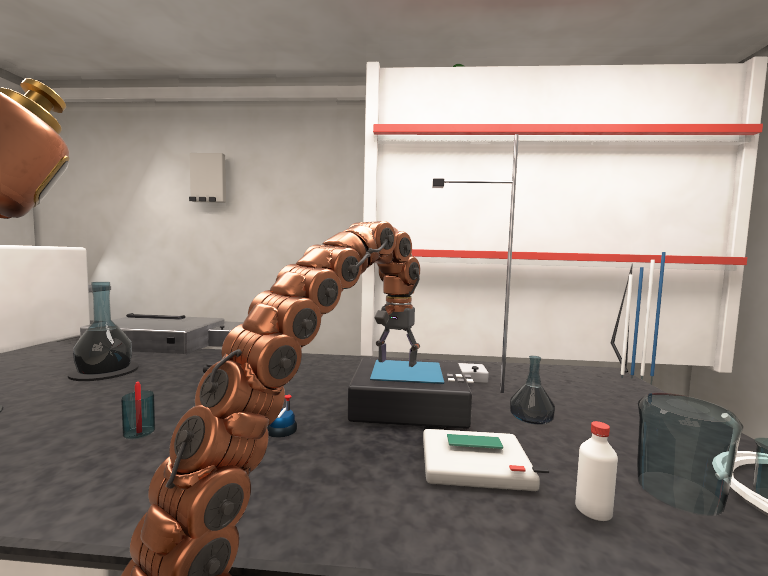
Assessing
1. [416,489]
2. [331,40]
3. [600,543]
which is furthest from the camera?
[331,40]

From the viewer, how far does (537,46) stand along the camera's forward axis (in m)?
2.584

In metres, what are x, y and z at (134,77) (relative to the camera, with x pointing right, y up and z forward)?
(-2.238, 1.888, 3.205)

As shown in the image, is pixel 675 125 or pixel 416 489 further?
pixel 675 125

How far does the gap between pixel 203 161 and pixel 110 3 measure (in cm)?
111.8

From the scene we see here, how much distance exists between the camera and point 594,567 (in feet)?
2.360

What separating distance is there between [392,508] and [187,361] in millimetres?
1585

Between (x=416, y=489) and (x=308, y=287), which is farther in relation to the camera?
(x=416, y=489)

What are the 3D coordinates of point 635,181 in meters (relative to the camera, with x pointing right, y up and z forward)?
(1.530, 0.648, 2.174)

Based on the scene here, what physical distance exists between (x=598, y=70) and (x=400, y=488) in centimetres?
250.9

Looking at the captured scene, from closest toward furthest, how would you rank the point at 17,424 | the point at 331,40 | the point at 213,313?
the point at 17,424, the point at 331,40, the point at 213,313

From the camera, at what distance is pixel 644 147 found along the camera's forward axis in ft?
7.064

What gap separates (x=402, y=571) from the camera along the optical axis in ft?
2.293

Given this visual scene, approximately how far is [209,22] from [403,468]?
2.958 metres

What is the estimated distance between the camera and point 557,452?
1.146m

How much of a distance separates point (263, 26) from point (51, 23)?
57.90 inches

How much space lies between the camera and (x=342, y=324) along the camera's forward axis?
328.8cm

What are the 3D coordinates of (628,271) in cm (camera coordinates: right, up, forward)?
(152.0, 10.3, 222.2)

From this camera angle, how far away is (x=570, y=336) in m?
2.283

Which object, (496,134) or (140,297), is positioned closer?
(496,134)

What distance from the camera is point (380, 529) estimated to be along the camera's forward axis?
805 millimetres

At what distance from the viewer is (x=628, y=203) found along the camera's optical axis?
218.7cm

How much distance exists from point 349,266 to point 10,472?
3.749 ft
